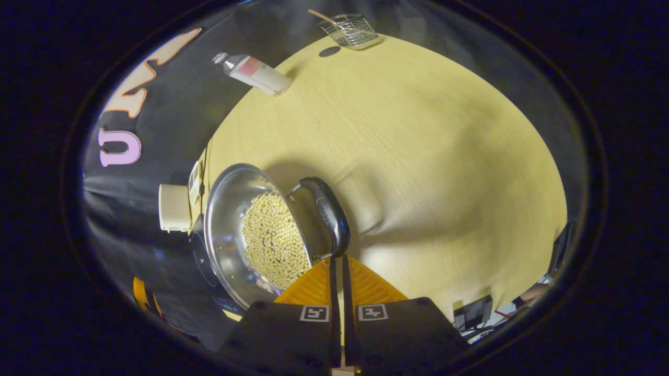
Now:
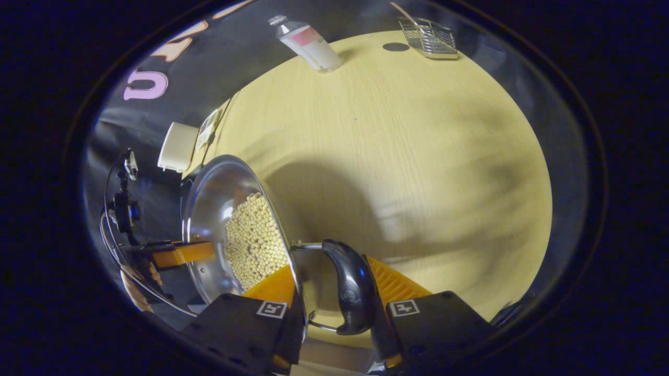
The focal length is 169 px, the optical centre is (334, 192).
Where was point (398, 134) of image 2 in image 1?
[360, 120]
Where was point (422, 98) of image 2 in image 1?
[367, 84]
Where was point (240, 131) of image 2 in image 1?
hidden
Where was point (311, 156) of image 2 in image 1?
[295, 167]
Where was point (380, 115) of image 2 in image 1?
[338, 111]
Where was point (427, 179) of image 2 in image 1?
[403, 145]
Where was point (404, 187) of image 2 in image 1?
[386, 160]
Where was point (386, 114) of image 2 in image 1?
[343, 108]
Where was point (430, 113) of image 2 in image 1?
[379, 92]
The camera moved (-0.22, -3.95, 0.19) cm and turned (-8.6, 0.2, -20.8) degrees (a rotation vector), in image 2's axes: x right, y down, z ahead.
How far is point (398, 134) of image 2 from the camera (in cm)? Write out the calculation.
Match in image 1: (360, 120)
Lens distortion: too large to triangulate
Depth ≈ 18.8 cm
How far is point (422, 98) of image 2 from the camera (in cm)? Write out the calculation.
Match in image 1: (367, 84)
Lens distortion: too large to triangulate
Depth ≈ 17.5 cm
